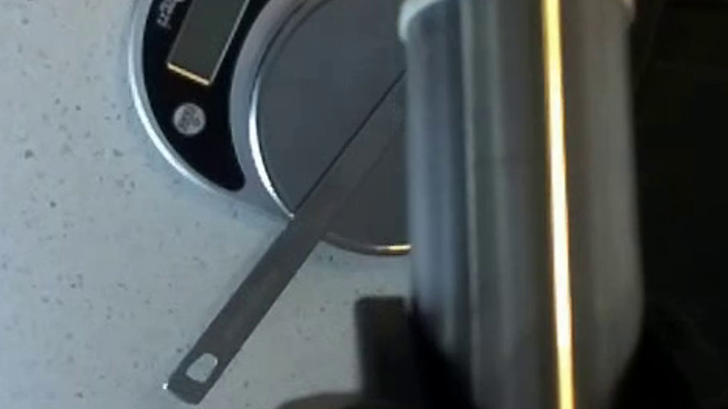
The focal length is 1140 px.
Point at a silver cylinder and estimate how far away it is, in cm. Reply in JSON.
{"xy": [521, 168], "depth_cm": 15.5}
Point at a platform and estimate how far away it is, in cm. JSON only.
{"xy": [319, 72], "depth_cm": 52.4}
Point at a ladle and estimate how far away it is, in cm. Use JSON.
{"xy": [297, 244], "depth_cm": 55.4}
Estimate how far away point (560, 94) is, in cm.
15.6
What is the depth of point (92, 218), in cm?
57.7
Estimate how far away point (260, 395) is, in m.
0.628
